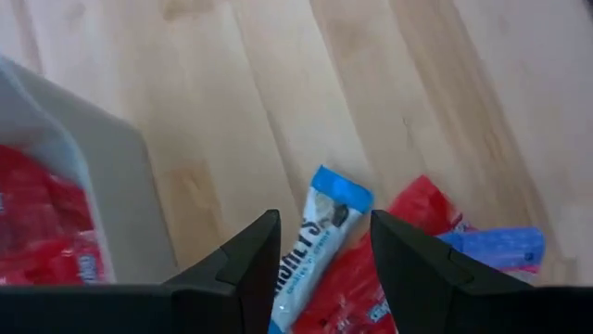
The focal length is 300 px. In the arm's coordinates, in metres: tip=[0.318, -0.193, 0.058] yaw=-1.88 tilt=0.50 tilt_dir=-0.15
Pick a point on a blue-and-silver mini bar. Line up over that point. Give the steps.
Blue-and-silver mini bar: pixel (319, 231)
Where the gripper would land: (326, 219)
Offset right in the picture: about -0.003 m
Offset up in the picture: about -0.006 m
Picture right, in the arm's axes = (cos(yaw), sin(yaw)) = (cos(-1.88), sin(-1.88)) = (-0.304, -0.953)
Picture up, in the arm's axes = (-sin(yaw), cos(yaw)) = (0.953, -0.304)
Move = offset right * picture right + offset up * picture up = -0.003 * (-0.304, -0.953) + (-0.006) * (0.953, -0.304) = (-0.005, 0.005) m
New position = tip + move = (0.318, -0.193) + (-0.005, 0.005) = (0.313, -0.188) m
Distance to move = sqrt((-0.005)^2 + 0.005^2) = 0.007 m
Lined up before moving (within 0.02 m)? 0.007 < 0.02, so yes
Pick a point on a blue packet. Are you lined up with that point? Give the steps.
Blue packet: pixel (490, 246)
Where the gripper would land: (326, 219)
Offset right in the picture: about 0.075 m
Offset up in the picture: about -0.013 m
Picture right, in the arm's axes = (cos(yaw), sin(yaw)) = (cos(-1.88), sin(-1.88)) = (-0.304, -0.953)
Picture up, in the arm's axes = (-sin(yaw), cos(yaw)) = (0.953, -0.304)
Move = offset right * picture right + offset up * picture up = 0.075 * (-0.304, -0.953) + (-0.013) * (0.953, -0.304) = (-0.035, -0.068) m
New position = tip + move = (0.318, -0.193) + (-0.035, -0.068) = (0.283, -0.261) m
Distance to move = sqrt((-0.035)^2 + (-0.068)^2) = 0.076 m
Lined up (within 0.02 m)? 0.076 >= 0.02, so no
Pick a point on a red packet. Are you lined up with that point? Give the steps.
Red packet: pixel (418, 212)
Where the gripper would land: (326, 219)
Offset right in the picture: about 0.049 m
Offset up in the picture: about 0.003 m
Picture right, in the arm's axes = (cos(yaw), sin(yaw)) = (cos(-1.88), sin(-1.88)) = (-0.304, -0.953)
Picture up, in the arm's axes = (-sin(yaw), cos(yaw)) = (0.953, -0.304)
Move = offset right * picture right + offset up * picture up = 0.049 * (-0.304, -0.953) + 0.003 * (0.953, -0.304) = (-0.012, -0.048) m
New position = tip + move = (0.318, -0.193) + (-0.012, -0.048) = (0.306, -0.241) m
Distance to move = sqrt((-0.012)^2 + (-0.048)^2) = 0.049 m
Lined up (within 0.02 m)? 0.049 >= 0.02, so no
